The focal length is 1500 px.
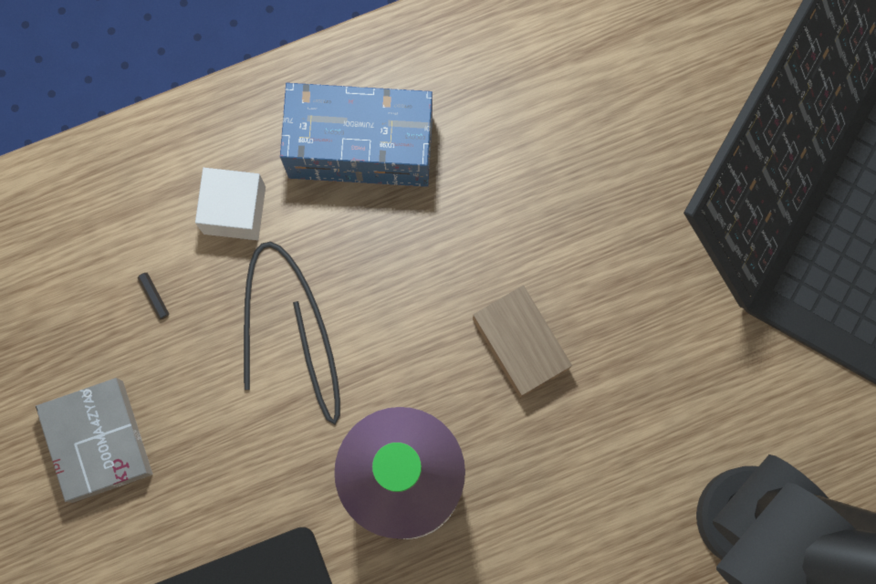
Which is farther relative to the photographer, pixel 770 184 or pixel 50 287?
pixel 50 287

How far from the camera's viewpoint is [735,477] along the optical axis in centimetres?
120.3

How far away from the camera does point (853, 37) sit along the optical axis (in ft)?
3.954

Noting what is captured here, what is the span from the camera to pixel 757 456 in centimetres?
124.1

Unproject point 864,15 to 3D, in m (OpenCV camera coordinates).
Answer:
(0.343, -0.222, 1.206)

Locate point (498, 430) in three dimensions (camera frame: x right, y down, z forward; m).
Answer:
(0.050, 0.115, 1.244)

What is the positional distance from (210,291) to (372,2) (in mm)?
1099

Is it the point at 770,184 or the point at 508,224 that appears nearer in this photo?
the point at 770,184

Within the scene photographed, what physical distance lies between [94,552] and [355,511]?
1.090 feet

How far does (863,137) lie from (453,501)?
1.707ft

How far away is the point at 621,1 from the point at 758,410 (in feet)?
1.217

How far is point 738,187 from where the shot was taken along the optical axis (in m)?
1.133

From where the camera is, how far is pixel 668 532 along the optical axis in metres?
1.231

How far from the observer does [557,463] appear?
1.240 meters

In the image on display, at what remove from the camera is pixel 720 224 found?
113.2 cm

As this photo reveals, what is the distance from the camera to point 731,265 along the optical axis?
3.878ft
